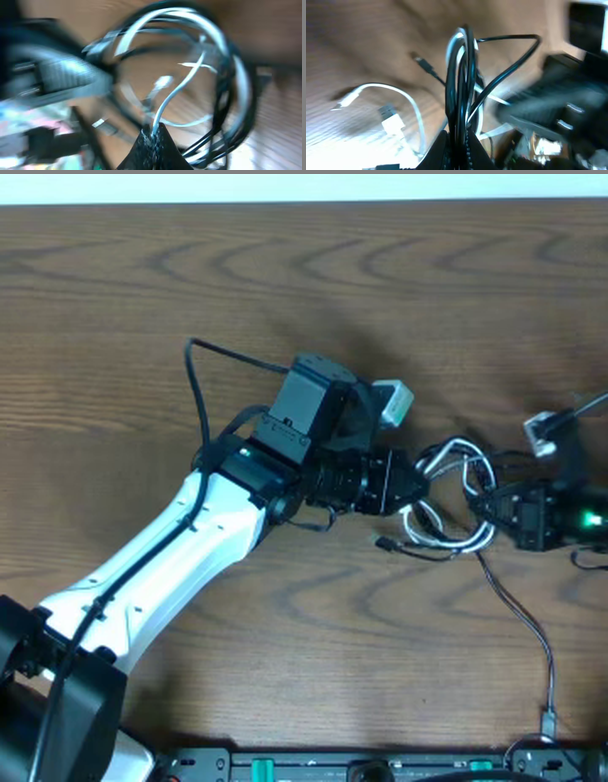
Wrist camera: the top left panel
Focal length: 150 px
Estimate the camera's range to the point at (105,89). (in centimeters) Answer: 11 centimeters
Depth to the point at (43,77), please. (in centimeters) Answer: 11 centimeters
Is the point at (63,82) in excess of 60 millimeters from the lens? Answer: Yes
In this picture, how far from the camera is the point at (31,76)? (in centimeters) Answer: 11 centimeters
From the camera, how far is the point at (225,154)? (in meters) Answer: 0.17 meters
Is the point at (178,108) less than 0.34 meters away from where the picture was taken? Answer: Yes
